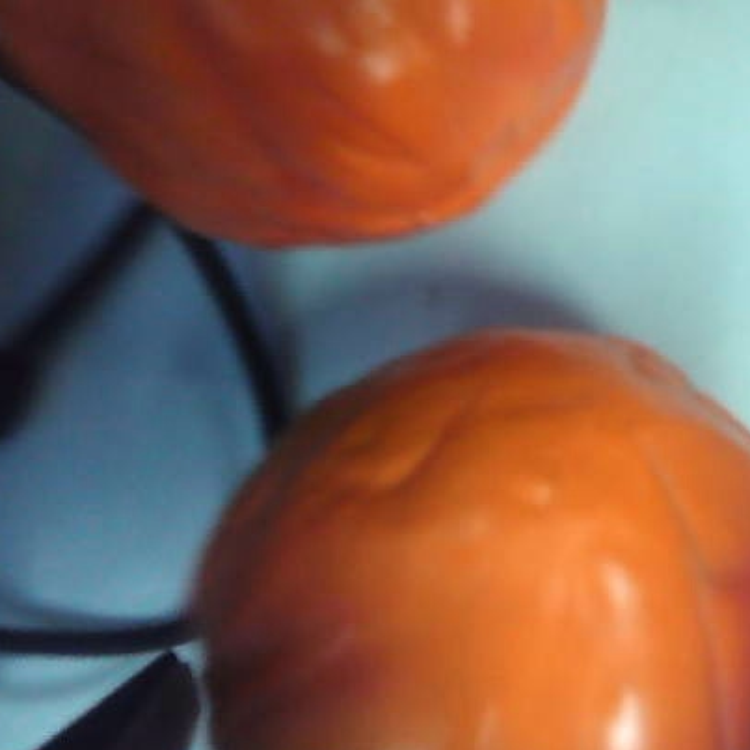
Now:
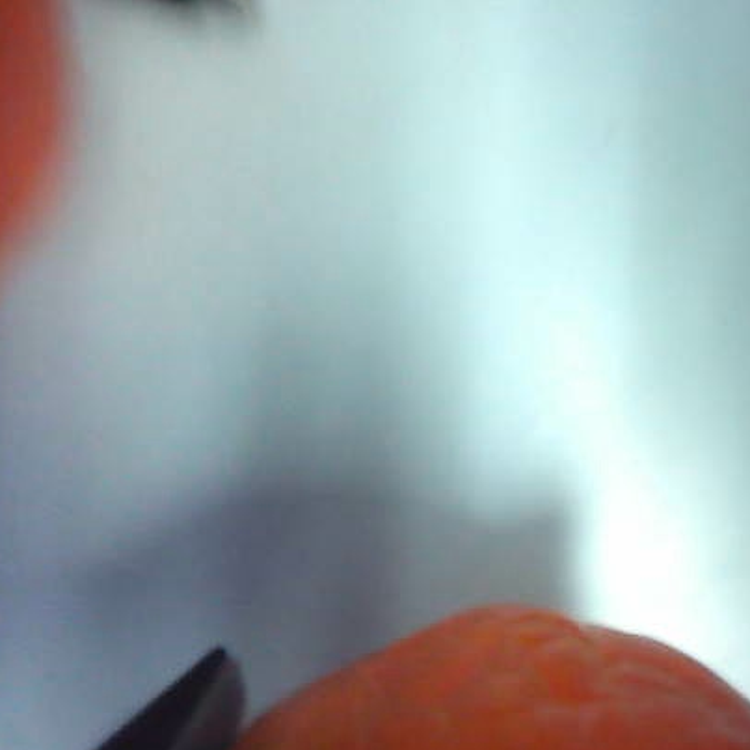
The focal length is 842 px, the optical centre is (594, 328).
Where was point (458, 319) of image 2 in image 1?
out of view
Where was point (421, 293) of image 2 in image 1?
out of view
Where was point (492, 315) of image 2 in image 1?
out of view
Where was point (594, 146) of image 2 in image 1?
out of view
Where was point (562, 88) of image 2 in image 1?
out of view
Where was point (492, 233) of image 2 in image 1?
out of view
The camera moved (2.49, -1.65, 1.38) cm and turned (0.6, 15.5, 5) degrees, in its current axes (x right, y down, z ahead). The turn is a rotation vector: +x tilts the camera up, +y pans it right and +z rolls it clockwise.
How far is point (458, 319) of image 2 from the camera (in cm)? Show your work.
Match in image 1: out of view, so can't triangulate
Depth by eye ≈ 13.9 cm
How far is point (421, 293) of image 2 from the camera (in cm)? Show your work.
Match in image 1: out of view, so can't triangulate
Depth by eye ≈ 13.7 cm
